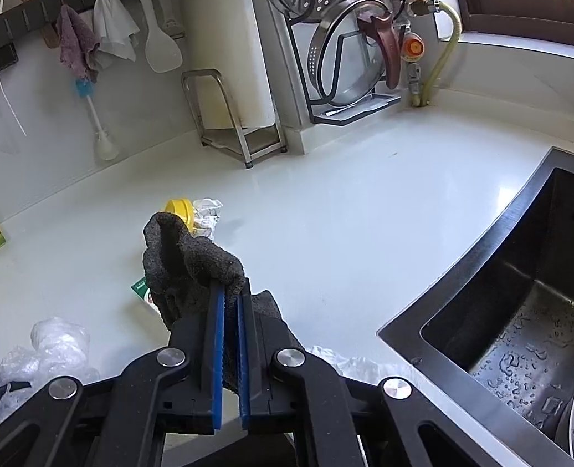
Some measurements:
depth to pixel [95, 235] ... 47 centimeters
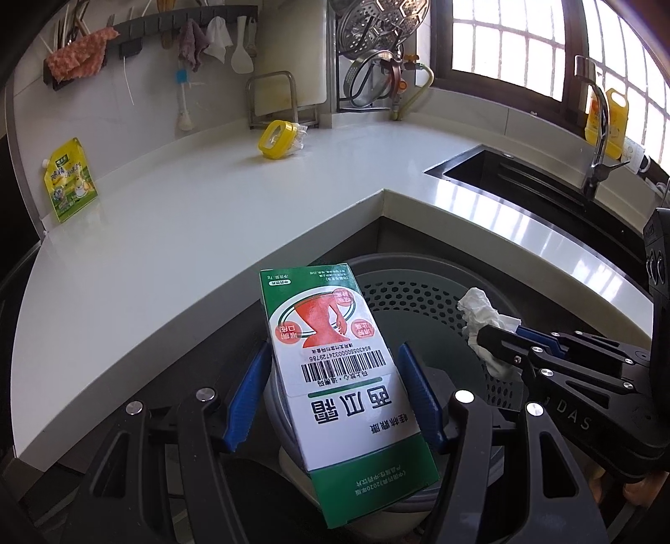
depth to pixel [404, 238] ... 32 centimeters
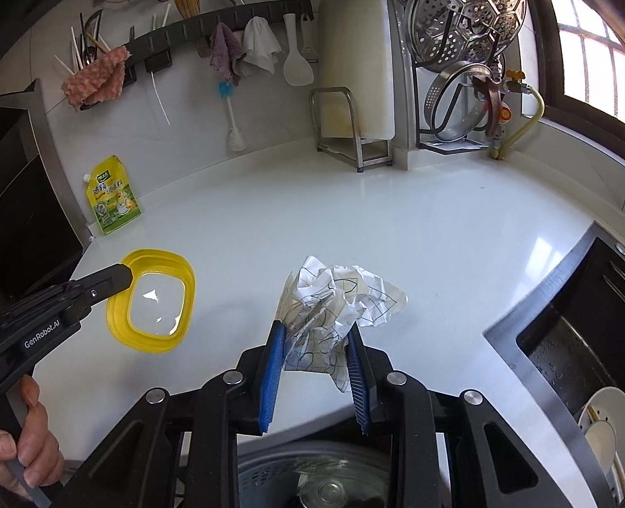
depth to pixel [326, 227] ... 33 centimeters
